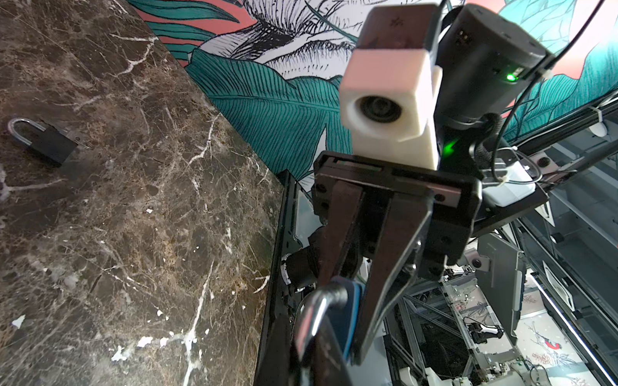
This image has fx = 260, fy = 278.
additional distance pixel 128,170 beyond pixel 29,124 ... 0.08 m
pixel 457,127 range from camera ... 0.19 m
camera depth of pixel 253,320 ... 0.40 m
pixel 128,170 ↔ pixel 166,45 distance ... 0.39 m
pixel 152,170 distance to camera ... 0.35 m
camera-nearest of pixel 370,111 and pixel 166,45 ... pixel 370,111
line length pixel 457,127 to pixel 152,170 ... 0.36 m
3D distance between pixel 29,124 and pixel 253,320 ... 0.35 m
